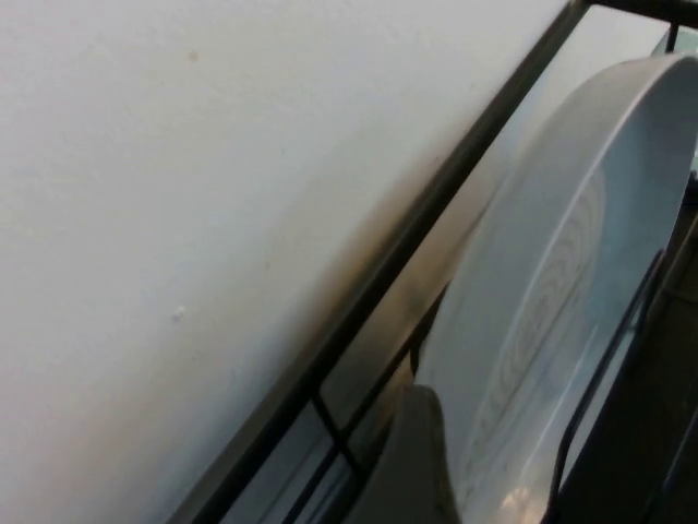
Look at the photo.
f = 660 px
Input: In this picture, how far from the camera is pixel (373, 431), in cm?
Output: 22.9 centimetres.
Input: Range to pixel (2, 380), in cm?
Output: About 10.8 centimetres from the camera.
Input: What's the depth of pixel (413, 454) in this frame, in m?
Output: Roughly 0.088 metres from the viewpoint.
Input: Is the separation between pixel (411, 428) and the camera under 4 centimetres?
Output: No.
